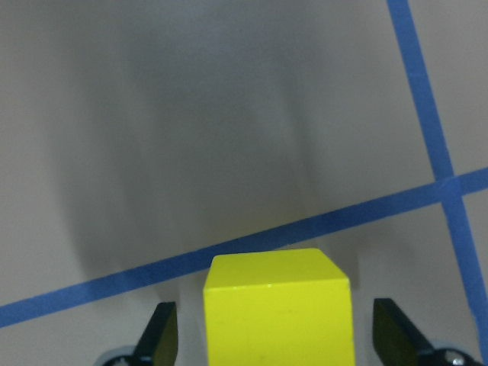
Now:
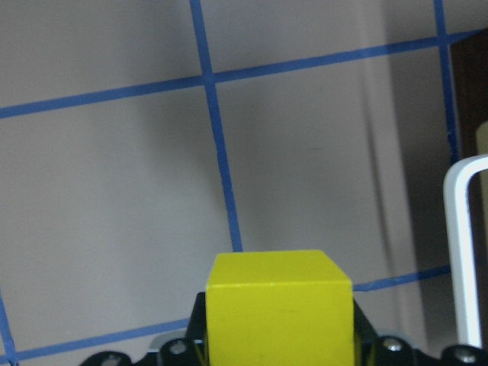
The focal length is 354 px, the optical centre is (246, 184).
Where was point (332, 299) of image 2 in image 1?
moved
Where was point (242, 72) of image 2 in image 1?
out of view
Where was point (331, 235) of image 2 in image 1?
out of view
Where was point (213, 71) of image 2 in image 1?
[457, 173]
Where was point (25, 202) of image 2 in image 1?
out of view
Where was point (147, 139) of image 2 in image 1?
hidden
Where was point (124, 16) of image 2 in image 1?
[278, 88]
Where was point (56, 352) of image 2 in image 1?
out of view
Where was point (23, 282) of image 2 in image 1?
out of view
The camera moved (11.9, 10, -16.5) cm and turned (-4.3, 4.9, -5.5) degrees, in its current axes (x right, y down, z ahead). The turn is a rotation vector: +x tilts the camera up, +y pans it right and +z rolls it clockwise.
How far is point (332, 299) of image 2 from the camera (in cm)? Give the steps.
Match in image 1: it moved, so can't triangulate
Depth by eye ~ 12.3 cm
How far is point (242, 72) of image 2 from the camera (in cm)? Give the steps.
Match in image 1: out of view, so can't triangulate
Depth by eye ~ 34.3 cm
